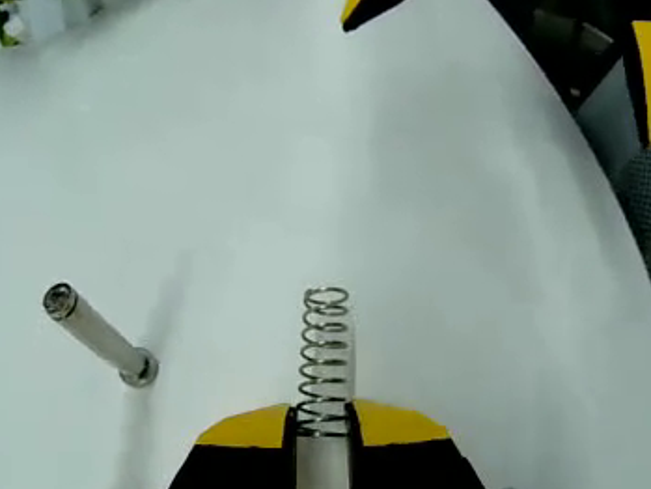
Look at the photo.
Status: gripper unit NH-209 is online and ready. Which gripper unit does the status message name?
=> The status message names unit NH-209.
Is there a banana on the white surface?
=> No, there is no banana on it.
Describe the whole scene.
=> A smooth white surface with a curved edge on the right fills most of the view. Yellow and black gripper fingers reach in from the bottom around a coil spring, and a metal post with a wider base stands on the left. More yellow and black pieces show near the top and at the right edge, with a dark area beyond the surface.
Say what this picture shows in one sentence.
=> A gripper with yellow and black fingers is at a metal coil spring on a white surface, with a metal pin standing to the left.
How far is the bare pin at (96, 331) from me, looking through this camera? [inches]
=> approx. 4.4 in
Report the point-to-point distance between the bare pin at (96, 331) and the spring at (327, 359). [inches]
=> approx. 3.3 in
